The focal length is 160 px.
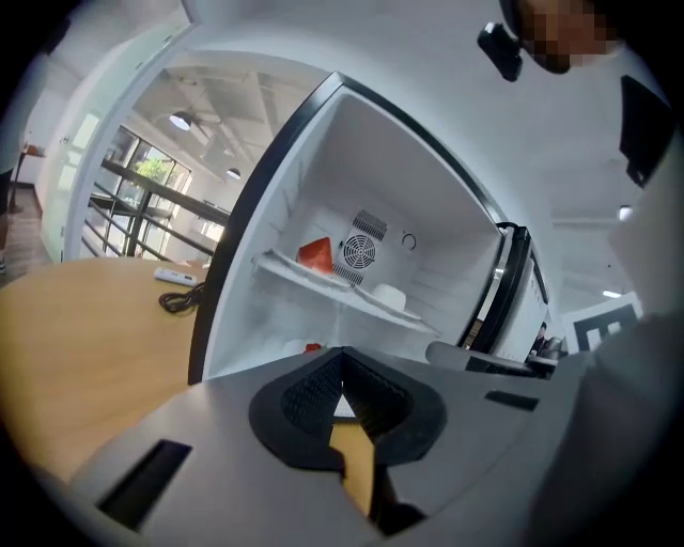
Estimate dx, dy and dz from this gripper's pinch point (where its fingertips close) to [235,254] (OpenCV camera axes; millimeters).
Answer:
(-109, -68, 32)

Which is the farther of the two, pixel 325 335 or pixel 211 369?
pixel 325 335

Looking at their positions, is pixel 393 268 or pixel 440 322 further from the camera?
pixel 393 268

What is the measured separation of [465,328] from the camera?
0.242 meters

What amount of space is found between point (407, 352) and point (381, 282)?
0.183 metres

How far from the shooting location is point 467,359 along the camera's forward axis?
0.348 feet

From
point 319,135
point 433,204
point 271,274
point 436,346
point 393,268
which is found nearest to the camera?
point 436,346

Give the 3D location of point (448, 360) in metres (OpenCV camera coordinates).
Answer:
(0.102, 0.085, 0.122)

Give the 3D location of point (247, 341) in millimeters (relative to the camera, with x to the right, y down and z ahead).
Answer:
(-173, 137, 268)

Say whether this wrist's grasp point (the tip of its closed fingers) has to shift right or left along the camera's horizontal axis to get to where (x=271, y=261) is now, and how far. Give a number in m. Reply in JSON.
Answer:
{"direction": "left", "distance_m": 0.095}

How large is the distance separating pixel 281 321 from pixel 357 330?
203mm

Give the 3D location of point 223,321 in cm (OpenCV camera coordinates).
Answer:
(-13.2, 6.0, 15.9)

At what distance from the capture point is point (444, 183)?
20.8 cm

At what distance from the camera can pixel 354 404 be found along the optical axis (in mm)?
91

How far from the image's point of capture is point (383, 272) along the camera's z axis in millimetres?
414

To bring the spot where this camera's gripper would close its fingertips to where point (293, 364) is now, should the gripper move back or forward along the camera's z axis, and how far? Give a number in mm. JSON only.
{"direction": "back", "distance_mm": 31}

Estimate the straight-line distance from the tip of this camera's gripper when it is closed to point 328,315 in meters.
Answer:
0.301

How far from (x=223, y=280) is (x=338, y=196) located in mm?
301

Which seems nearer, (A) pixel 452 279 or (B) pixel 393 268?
(A) pixel 452 279

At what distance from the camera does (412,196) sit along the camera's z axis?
281mm

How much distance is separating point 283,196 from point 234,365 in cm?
25.4

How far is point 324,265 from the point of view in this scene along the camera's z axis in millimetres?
265

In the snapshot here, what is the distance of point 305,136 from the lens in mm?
138

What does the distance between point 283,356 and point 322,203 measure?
1.094 feet

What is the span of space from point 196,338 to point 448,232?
1.573 ft

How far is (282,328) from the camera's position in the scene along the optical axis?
1.211 feet

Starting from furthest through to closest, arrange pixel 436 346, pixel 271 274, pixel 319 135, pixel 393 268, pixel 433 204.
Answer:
1. pixel 393 268
2. pixel 271 274
3. pixel 433 204
4. pixel 319 135
5. pixel 436 346
